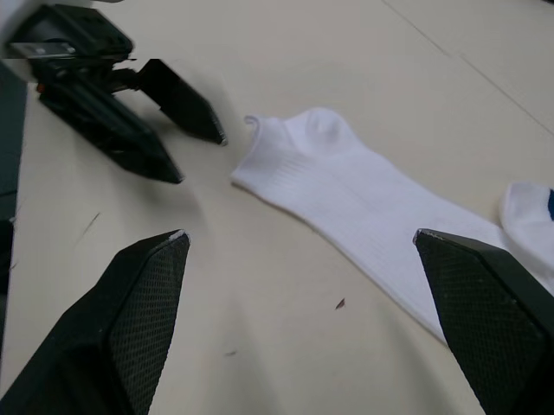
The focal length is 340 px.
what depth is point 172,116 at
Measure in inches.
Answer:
9.7in.
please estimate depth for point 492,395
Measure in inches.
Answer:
2.7in.
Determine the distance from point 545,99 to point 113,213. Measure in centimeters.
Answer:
38.2cm.
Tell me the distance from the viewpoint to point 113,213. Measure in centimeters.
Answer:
20.9cm.
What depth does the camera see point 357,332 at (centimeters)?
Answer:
17.4cm.
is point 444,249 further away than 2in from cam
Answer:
Yep.
